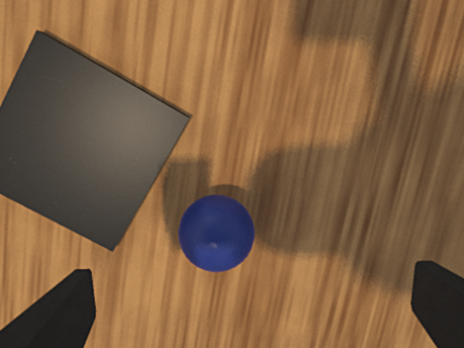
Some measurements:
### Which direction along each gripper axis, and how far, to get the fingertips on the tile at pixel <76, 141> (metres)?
0.082 left, 0.033 up, 0.077 forward

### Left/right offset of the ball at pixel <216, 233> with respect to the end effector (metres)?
0.012 left

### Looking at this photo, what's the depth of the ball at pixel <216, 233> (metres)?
0.171

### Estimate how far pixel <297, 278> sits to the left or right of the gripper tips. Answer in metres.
0.034 right

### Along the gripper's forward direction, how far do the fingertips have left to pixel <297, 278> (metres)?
0.085

